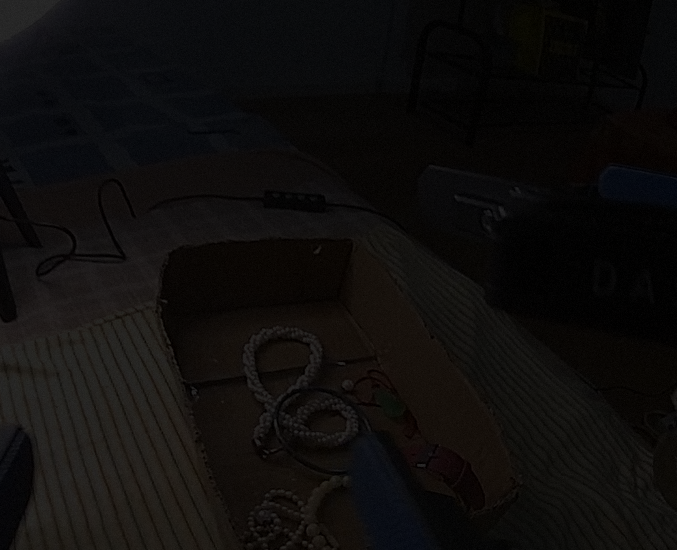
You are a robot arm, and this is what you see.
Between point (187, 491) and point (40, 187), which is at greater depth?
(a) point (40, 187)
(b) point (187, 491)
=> a
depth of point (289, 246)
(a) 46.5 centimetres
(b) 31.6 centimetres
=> a
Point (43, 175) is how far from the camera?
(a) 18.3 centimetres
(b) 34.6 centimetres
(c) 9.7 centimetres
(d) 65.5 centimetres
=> d
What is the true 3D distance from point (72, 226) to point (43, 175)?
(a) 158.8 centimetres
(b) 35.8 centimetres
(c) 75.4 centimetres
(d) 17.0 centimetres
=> d
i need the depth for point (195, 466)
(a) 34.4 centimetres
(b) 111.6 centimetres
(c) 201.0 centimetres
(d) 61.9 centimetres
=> a
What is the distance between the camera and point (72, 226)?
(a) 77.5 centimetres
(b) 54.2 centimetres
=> b
